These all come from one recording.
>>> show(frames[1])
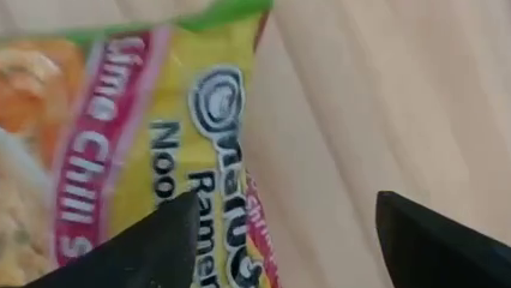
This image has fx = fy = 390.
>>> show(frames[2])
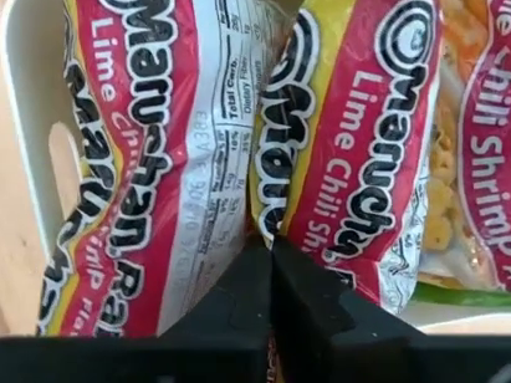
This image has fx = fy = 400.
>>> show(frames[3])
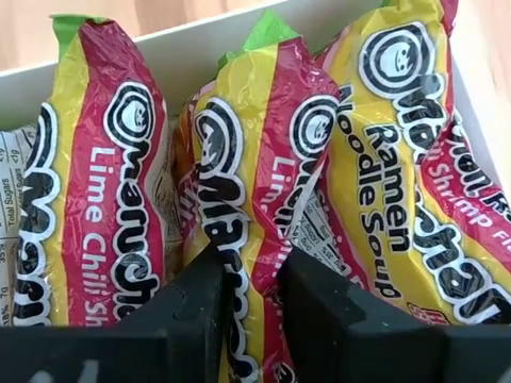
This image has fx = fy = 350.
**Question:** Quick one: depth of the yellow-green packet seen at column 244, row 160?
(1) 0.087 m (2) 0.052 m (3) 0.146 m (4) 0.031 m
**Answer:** 1

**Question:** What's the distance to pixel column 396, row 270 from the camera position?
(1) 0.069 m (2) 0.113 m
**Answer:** 2

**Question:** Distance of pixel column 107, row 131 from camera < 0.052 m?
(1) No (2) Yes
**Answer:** 1

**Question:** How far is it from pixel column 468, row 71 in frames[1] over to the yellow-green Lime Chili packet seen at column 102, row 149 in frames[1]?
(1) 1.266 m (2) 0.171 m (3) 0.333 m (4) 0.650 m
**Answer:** 2

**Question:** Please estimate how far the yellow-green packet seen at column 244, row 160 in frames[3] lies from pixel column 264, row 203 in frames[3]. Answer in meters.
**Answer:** 0.012 m

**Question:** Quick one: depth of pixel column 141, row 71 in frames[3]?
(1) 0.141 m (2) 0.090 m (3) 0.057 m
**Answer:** 2

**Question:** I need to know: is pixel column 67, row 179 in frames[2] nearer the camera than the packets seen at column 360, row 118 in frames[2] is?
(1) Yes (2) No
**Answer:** 2

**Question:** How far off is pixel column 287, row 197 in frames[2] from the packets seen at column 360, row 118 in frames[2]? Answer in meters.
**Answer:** 0.027 m

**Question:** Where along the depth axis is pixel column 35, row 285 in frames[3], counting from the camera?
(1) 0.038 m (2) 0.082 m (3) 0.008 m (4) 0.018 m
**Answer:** 2

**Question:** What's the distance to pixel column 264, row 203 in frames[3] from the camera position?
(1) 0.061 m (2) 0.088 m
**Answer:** 2

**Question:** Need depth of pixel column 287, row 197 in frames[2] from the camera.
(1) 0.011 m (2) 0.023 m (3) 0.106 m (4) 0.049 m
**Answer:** 3

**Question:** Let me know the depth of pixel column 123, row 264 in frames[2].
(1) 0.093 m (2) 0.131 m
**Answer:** 1

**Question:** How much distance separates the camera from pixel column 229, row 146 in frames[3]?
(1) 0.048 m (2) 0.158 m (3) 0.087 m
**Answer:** 3

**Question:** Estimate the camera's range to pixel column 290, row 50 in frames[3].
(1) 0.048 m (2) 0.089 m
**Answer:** 2

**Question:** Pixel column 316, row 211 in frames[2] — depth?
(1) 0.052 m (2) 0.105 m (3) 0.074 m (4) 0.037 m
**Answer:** 2

